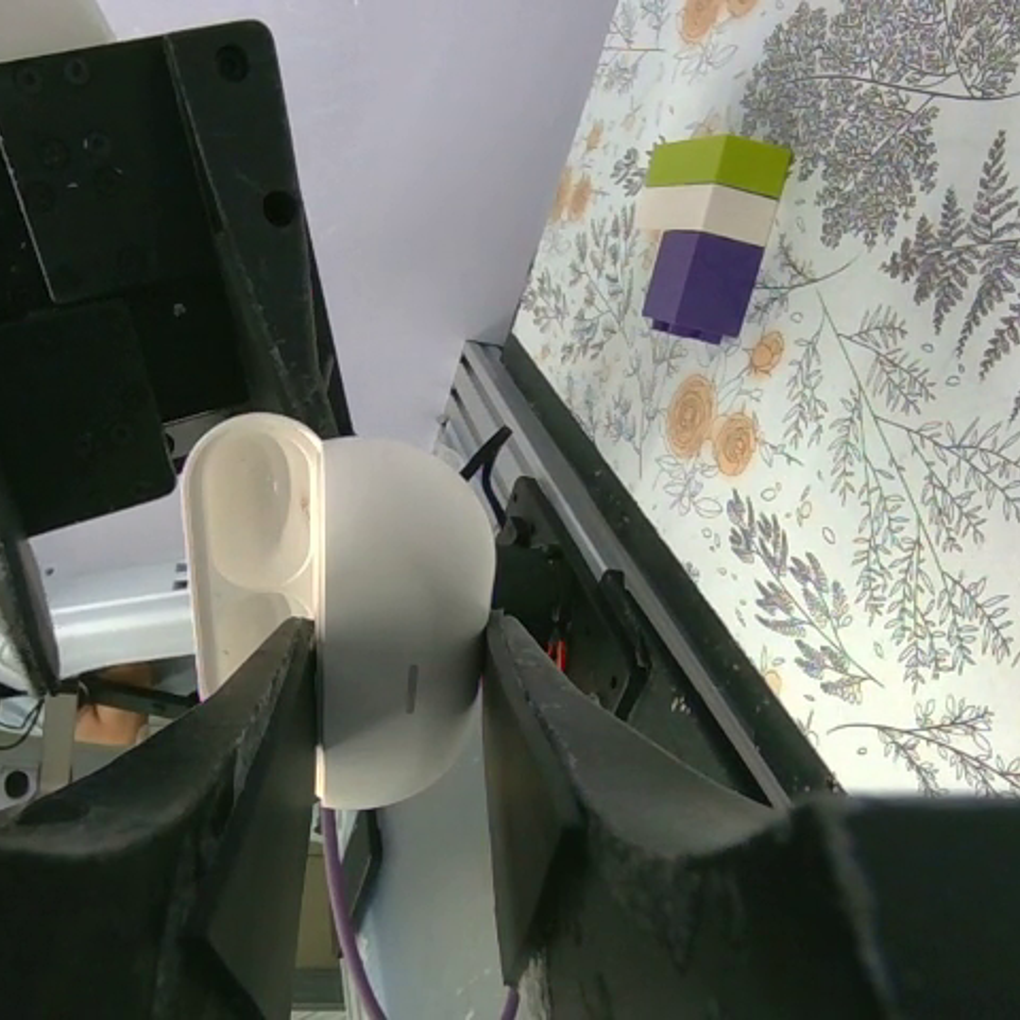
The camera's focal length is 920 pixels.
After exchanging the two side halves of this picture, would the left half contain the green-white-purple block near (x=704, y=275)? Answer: Yes
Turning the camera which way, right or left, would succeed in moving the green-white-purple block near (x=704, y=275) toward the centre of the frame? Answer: Right
